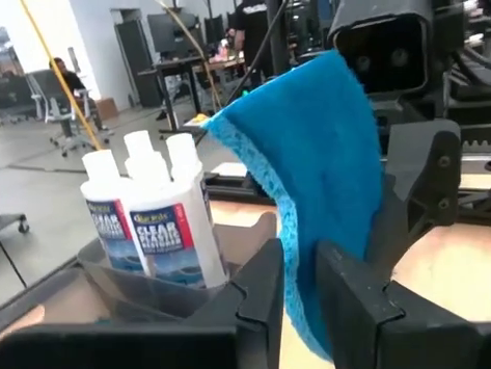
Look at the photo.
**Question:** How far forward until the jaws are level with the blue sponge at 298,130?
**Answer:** 15 mm

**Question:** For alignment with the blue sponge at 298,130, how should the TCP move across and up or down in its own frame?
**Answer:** 2 mm to the right, then 36 mm up

